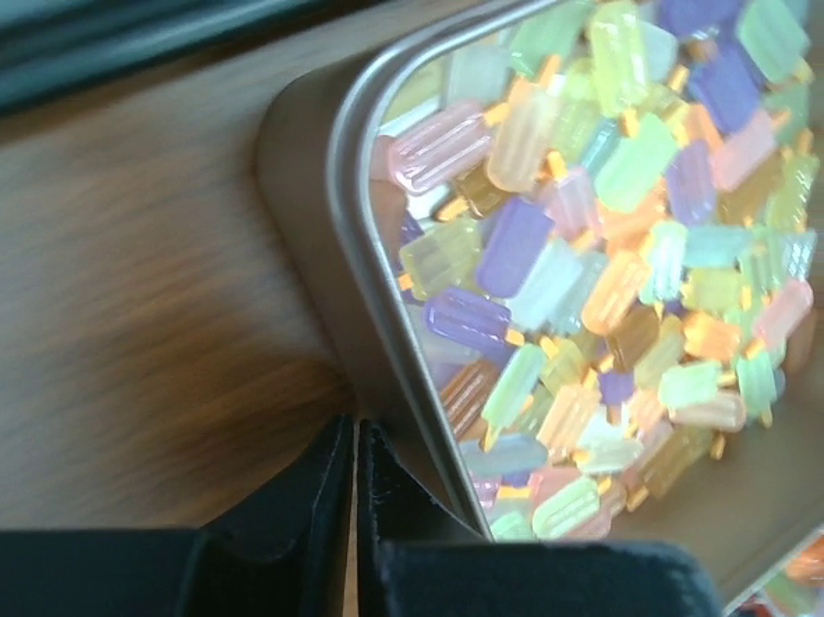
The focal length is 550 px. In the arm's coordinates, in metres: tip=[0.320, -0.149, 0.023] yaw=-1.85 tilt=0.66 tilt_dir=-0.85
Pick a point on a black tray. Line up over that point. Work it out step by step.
Black tray: at (10, 55)
Going straight down, the gripper lands at: (356, 428)
Gap right in the picture ≈ -0.066 m
Gap up in the picture ≈ 0.087 m
Picture right, in the arm's axes = (cos(yaw), sin(yaw)) = (cos(-1.85), sin(-1.85)) = (-0.276, -0.961)
Picture up, in the arm's axes = (-sin(yaw), cos(yaw)) = (0.961, -0.276)
Move = gap right × picture right + gap up × picture up = -0.066 × (-0.276, -0.961) + 0.087 × (0.961, -0.276) = (0.102, 0.039) m
New position = tip + move = (0.320, -0.149) + (0.102, 0.039) = (0.422, -0.110) m
Length of the move = √(0.102² + 0.039²) = 0.109 m
Lined up before the move (within 0.02 m)? 0.109 ≥ 0.02, so no
